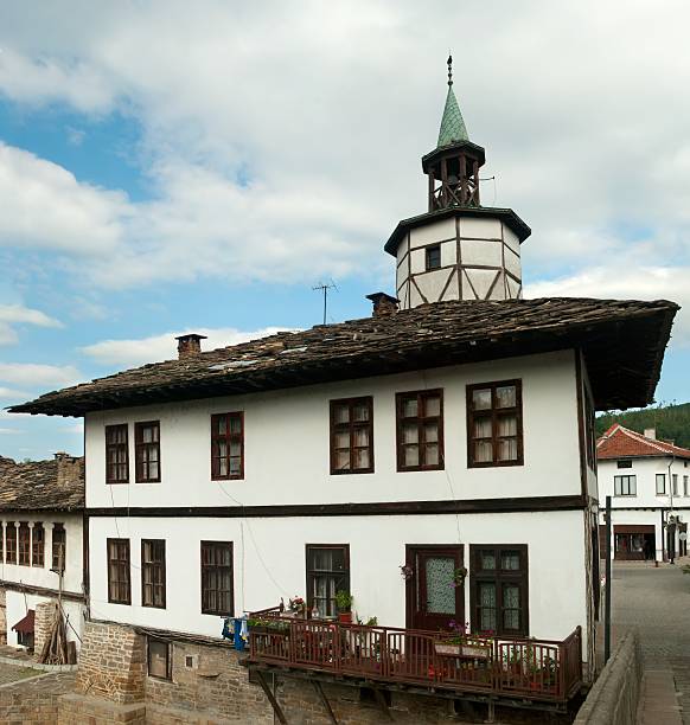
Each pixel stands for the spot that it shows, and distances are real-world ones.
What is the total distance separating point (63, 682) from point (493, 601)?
14.3m

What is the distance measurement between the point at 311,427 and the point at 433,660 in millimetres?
5688

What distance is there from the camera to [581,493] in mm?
13930

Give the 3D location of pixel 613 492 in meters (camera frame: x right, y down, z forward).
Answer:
(18.41, 8.90, 54.38)

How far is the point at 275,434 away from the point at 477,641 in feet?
22.0

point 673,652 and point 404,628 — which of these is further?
point 673,652

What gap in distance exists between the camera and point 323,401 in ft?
56.6

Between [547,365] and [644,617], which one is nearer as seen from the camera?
[547,365]

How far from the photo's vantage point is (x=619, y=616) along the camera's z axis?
27844 millimetres

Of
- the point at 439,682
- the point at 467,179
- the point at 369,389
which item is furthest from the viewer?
the point at 467,179

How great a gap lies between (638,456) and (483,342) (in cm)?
4310

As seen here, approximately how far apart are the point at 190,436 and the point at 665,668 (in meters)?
12.5

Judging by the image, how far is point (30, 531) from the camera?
27.8m

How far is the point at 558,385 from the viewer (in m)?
14.4

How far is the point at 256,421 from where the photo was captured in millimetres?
18406

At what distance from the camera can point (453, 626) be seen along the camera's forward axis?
14.5 meters

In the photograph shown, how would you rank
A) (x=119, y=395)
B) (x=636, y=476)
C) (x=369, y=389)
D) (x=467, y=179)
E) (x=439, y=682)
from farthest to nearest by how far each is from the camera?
1. (x=636, y=476)
2. (x=467, y=179)
3. (x=119, y=395)
4. (x=369, y=389)
5. (x=439, y=682)

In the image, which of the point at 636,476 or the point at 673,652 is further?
the point at 636,476

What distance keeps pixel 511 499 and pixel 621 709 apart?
4.56m

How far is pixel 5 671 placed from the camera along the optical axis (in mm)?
24828

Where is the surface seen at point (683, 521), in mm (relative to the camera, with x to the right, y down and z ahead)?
(23378, 11013, 54781)

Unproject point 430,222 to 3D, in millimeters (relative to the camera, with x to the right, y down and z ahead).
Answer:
(2557, -4179, 23594)

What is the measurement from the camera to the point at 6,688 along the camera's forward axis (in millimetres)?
22203
